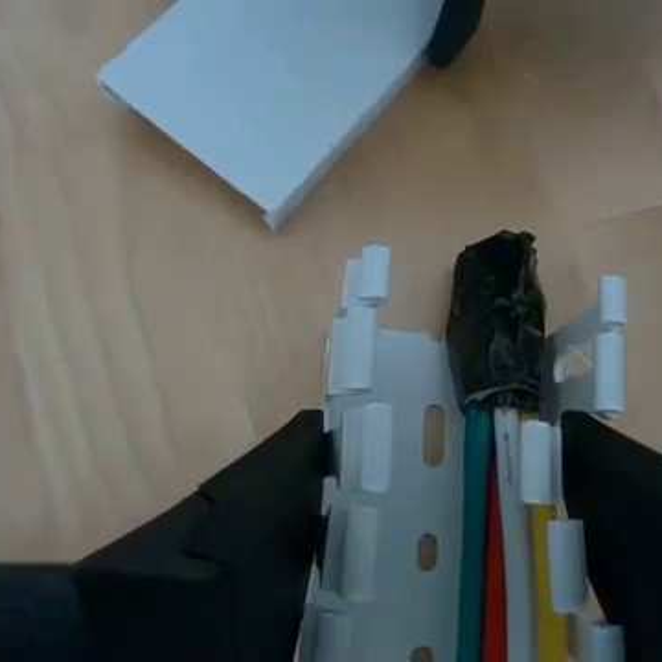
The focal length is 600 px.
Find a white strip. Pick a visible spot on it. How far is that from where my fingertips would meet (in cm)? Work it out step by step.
Where the fingertips would meet: pixel (451, 441), depth ≈ 11.0 cm
White strip: pixel (565, 532), depth ≈ 9.1 cm
Ahead = object depth − fingertip depth = 9.1 − 11.0 = -1.9 cm
Right of the fingertips ≈ 1.6 cm
Down from the fingertips ≈ 1.1 cm
Total distance = √(ahead² + right² + down²) = √((-1.9)² + 1.6² + 1.1²) = 2.7 cm
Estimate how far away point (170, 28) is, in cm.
12.8
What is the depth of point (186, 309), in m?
0.120
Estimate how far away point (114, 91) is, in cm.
12.2
